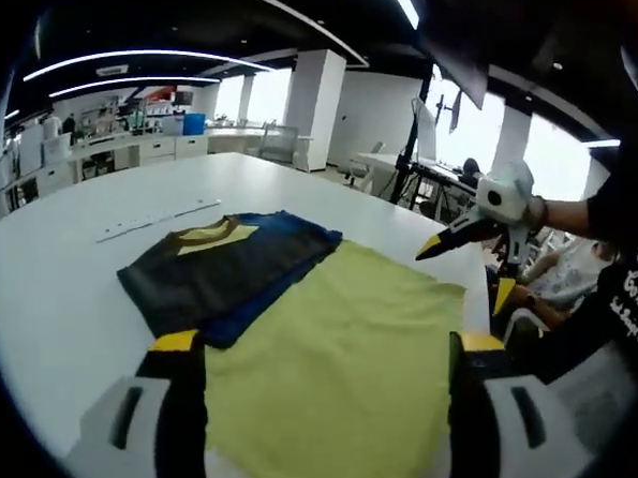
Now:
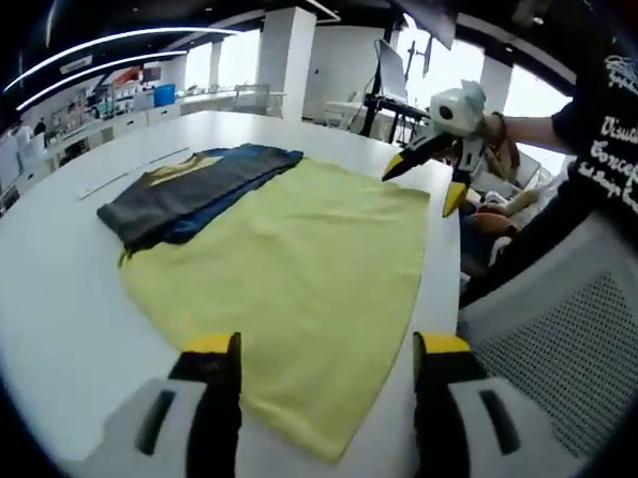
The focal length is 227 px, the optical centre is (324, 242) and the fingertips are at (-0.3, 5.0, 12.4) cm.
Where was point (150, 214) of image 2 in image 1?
[184, 303]
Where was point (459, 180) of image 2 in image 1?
[508, 275]
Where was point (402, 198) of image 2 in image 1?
[441, 296]
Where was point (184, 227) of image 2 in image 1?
[224, 329]
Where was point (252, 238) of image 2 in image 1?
[299, 353]
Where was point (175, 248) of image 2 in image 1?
[215, 352]
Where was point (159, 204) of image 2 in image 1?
[191, 288]
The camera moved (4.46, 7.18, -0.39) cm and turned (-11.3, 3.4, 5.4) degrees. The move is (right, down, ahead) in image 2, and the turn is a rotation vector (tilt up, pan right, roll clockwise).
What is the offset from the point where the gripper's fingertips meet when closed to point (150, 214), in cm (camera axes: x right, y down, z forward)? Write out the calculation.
Same point in image 1: (184, 303)
Lens distortion: too large to triangulate
Depth: about 20.9 cm
Right of the camera: about -20.6 cm
Down from the camera: about -3.3 cm
Offset = (right, down, depth) - fingertips = (-20.6, -3.3, 20.9) - (-0.3, 5.0, 12.4) = (-20.3, -8.3, 8.5) cm
Would closing now pinch that exact spot? no
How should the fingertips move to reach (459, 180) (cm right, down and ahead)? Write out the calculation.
Same point in image 1: (508, 275)
Lens distortion: too large to triangulate
Depth: about 23.5 cm
Right of the camera: about 16.5 cm
Down from the camera: about -7.6 cm
Offset = (right, down, depth) - fingertips = (16.5, -7.6, 23.5) - (-0.3, 5.0, 12.4) = (16.8, -12.6, 11.1) cm
Would closing now pinch that exact spot? no
